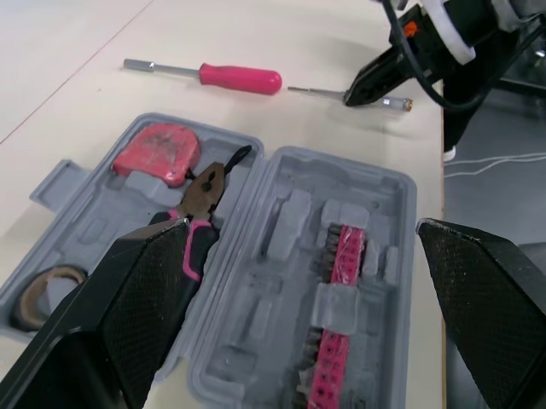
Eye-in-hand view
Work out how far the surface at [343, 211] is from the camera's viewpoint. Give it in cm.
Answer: 25.8
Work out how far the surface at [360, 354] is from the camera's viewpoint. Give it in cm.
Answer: 21.1
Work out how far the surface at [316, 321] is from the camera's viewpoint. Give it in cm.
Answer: 21.2
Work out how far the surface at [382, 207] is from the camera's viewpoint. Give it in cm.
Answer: 27.4
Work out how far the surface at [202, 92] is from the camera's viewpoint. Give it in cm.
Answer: 35.7
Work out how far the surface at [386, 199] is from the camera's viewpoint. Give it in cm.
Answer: 27.8
